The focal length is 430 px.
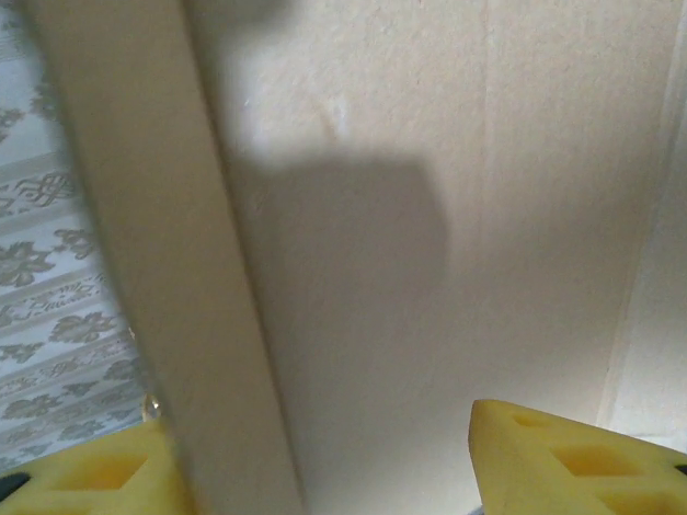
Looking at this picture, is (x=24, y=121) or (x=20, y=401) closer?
(x=24, y=121)

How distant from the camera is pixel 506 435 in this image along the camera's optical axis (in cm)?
7.4

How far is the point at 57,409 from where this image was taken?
63.4 cm

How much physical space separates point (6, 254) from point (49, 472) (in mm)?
419

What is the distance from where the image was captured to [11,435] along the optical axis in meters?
0.634

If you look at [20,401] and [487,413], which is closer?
[487,413]

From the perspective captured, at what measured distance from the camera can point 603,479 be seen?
6.0cm

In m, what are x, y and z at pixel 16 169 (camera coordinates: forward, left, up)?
(0.334, 0.257, 0.069)

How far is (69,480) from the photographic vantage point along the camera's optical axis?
0.208 ft

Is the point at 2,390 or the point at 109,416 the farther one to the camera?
the point at 109,416

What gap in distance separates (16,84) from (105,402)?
551 mm

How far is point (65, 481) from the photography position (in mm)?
63

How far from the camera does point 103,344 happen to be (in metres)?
0.562

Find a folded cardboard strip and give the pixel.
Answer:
[176, 271]

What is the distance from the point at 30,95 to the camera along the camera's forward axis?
298 millimetres

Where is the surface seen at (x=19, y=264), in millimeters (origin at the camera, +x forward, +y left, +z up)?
(405, 310, -7)

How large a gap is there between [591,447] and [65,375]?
26.36 inches

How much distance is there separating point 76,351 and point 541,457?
61.8 cm
